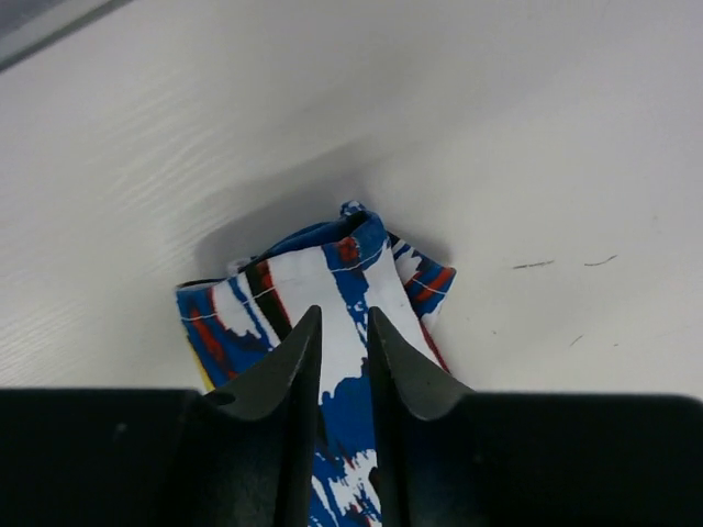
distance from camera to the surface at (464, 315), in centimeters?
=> About 25.3 cm.
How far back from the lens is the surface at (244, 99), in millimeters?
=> 198 mm from the camera.
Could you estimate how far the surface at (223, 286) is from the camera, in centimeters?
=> Looks like 19.9 cm.
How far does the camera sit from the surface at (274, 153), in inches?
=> I'd estimate 8.2 in.
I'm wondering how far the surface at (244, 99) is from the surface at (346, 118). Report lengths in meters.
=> Just about 0.048 m.
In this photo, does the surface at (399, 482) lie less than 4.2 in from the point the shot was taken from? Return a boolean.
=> True
